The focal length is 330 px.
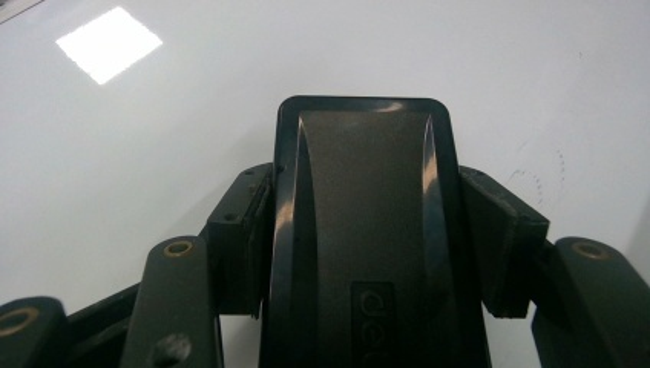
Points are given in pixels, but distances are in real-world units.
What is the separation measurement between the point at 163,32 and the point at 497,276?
0.166m

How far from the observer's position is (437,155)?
0.089 m

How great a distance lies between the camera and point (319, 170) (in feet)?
0.284

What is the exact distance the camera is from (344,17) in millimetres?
163

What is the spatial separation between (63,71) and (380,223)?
15.0 centimetres

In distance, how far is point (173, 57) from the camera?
14.8 centimetres

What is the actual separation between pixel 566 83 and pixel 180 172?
171 millimetres

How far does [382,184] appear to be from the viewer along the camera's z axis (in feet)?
0.277

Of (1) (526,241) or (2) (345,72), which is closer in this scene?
(1) (526,241)

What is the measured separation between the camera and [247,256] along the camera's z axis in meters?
0.070

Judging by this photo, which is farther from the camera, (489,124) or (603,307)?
(489,124)

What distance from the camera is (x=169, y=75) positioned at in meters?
0.144

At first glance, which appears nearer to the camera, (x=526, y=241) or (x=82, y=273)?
(x=526, y=241)

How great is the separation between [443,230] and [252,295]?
0.155 feet

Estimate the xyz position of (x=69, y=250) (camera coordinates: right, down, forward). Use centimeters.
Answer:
(-8.8, 2.3, 11.3)

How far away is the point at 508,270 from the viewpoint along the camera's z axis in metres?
0.071

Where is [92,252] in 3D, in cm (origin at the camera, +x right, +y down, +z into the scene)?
(-8.0, 2.3, 11.4)
